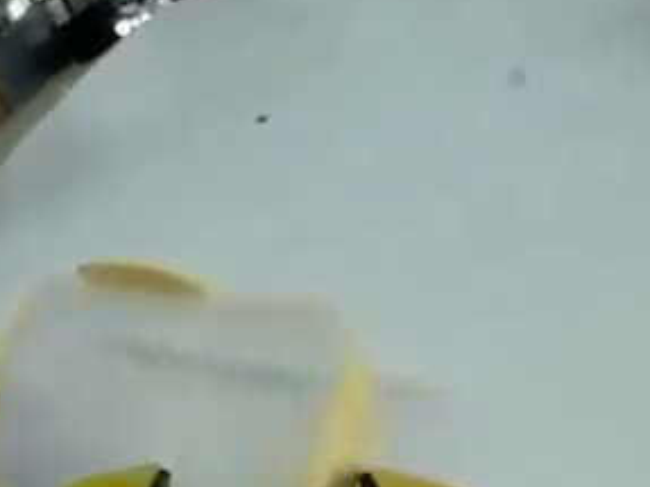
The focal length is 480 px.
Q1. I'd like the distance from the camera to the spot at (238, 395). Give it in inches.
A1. Around 8.6 in.

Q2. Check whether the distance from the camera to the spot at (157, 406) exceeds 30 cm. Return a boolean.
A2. False

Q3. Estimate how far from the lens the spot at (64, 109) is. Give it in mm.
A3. Maybe 678 mm.

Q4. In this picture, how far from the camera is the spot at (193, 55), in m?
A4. It's roughly 0.597 m from the lens.

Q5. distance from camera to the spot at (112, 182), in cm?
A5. 41.6 cm.

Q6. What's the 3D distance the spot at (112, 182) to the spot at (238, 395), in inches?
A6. 11.2 in or so.

